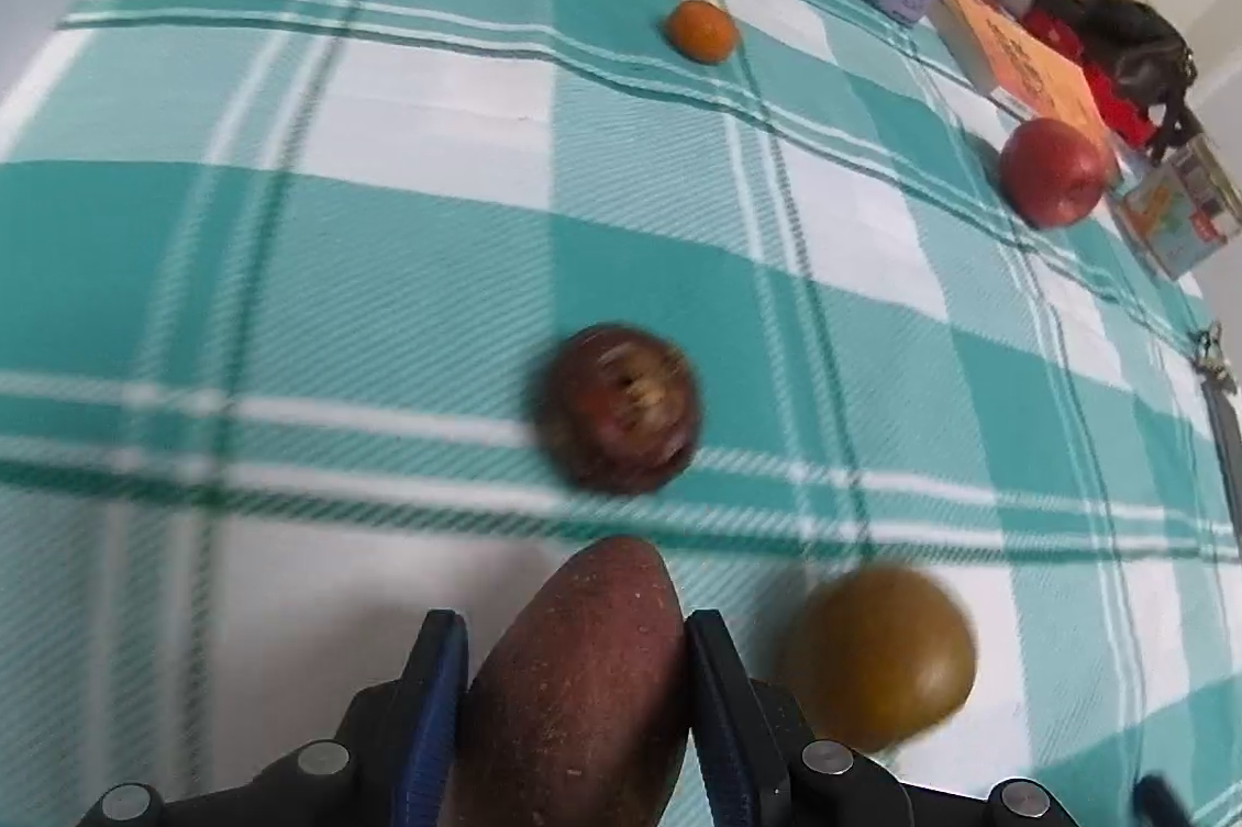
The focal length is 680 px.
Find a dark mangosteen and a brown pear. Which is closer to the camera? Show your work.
Dark mangosteen: at (620, 424), depth ≈ 15.1 cm
Brown pear: at (882, 658), depth ≈ 12.9 cm
Compare the depths: 12.9 < 15.1
Closer: brown pear
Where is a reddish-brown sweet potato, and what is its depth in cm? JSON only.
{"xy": [568, 773], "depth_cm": 9.3}
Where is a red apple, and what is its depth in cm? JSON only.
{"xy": [1054, 171], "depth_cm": 28.4}
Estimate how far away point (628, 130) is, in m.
0.223
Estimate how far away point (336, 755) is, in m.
0.073
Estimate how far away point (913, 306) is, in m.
0.240
